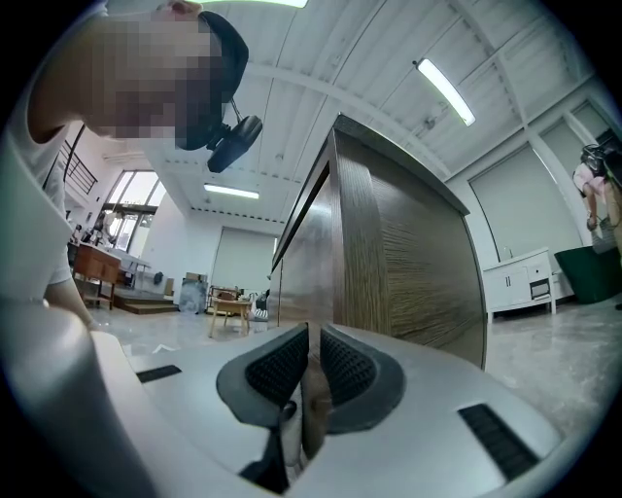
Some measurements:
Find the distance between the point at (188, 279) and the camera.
Depth: 309.7 centimetres.
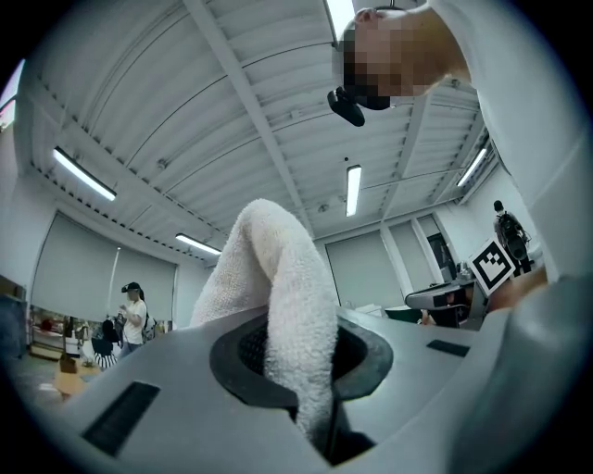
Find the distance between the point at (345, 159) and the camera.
Depth: 202.6 centimetres.
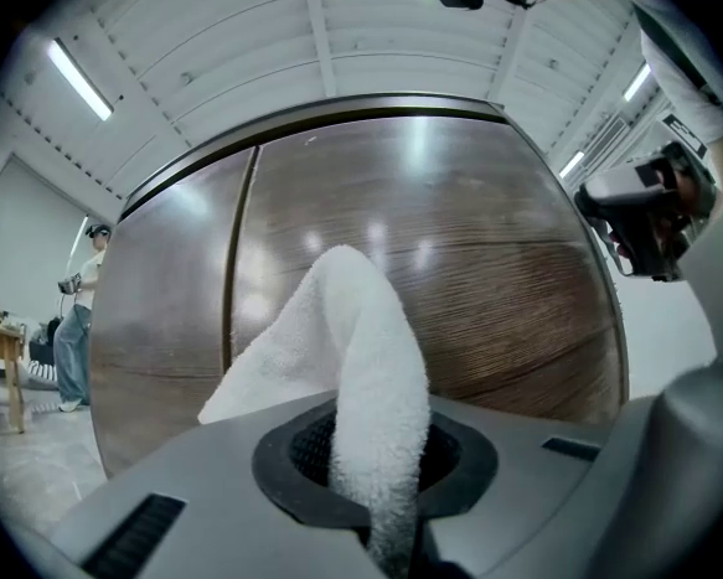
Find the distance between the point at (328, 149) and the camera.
Depth: 19.8 centimetres.
